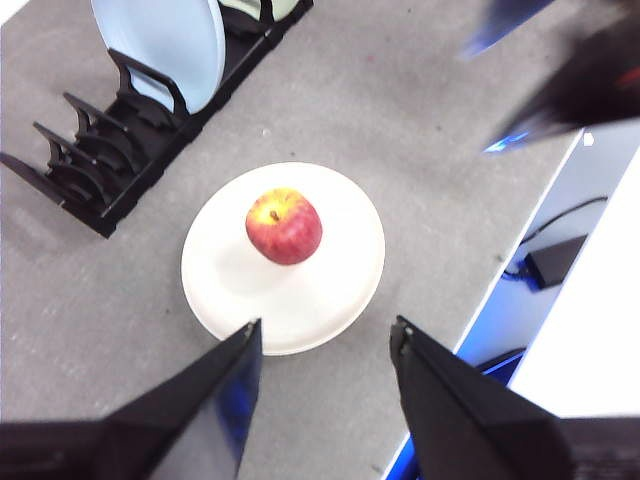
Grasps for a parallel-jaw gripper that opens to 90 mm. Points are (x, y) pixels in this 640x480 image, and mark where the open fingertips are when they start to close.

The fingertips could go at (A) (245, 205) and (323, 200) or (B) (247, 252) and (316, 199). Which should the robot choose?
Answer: B

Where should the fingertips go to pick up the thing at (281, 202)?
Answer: [[239, 243], [326, 206]]

